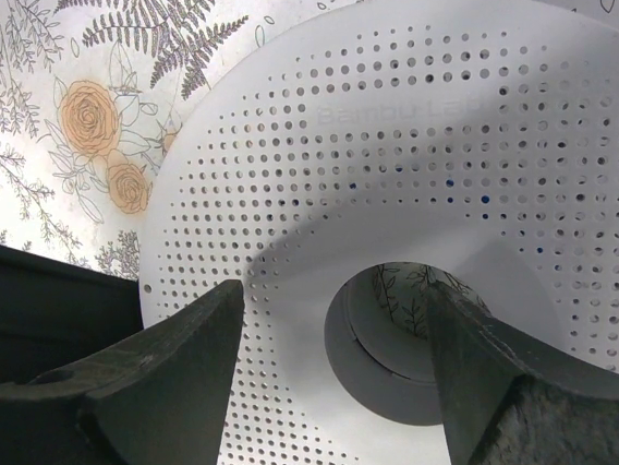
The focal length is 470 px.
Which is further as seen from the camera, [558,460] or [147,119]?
[147,119]

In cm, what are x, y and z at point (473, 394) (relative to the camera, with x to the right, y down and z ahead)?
(3.4, 3.3, 9.5)

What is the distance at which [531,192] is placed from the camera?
4.69 inches

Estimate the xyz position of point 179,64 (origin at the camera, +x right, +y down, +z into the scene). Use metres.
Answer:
(-0.061, -0.079, 0.225)

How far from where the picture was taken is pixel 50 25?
0.248 m

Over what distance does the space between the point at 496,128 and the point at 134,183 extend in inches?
7.58

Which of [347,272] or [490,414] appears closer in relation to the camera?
[490,414]

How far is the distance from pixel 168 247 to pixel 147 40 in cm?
11.8

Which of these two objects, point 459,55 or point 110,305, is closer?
point 459,55

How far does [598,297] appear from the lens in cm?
11.8

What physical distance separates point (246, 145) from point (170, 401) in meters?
0.084

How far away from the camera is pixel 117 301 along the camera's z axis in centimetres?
17.9

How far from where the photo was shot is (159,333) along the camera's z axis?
10.0cm

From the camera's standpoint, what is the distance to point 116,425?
2.62 inches

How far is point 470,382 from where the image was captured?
97mm

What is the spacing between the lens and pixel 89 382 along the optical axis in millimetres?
71

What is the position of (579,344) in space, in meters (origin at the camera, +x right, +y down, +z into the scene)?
(0.073, 0.030, 0.123)

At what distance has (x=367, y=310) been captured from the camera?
0.635 ft

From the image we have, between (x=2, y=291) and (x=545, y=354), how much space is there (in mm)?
156

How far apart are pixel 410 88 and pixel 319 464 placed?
0.129 meters

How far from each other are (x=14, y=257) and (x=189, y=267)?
0.173ft

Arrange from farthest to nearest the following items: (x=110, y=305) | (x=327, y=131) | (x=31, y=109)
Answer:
(x=31, y=109) > (x=110, y=305) > (x=327, y=131)

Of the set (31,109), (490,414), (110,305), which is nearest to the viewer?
(490,414)
